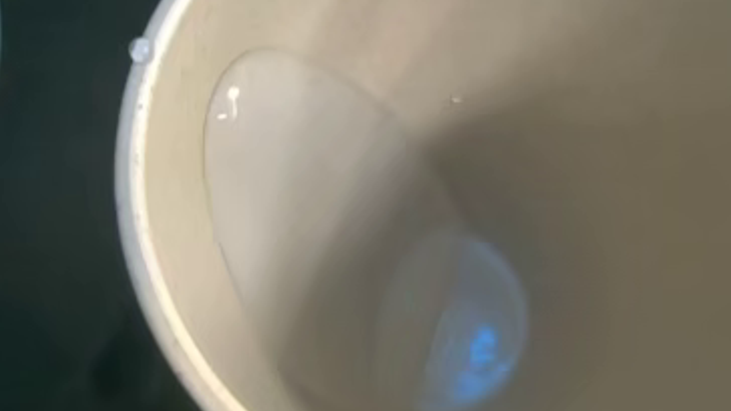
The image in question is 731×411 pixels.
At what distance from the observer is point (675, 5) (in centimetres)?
8.4

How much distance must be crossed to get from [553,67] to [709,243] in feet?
0.12

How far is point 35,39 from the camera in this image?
0.736ft

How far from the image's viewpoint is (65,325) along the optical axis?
0.799ft

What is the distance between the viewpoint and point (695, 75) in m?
0.09

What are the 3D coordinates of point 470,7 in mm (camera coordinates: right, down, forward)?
(16, -31, 101)

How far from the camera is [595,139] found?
10.7 cm

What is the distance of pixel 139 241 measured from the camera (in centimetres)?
6.3

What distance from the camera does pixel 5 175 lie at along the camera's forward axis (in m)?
0.22

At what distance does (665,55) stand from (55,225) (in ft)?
0.71

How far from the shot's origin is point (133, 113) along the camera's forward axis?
6.7 cm

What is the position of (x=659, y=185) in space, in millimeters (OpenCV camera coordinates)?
(45, -3, 98)

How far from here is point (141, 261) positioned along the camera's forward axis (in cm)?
6.2

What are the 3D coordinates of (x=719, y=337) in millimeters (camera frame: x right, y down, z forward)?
(44, 17, 78)

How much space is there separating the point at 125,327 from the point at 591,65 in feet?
0.25
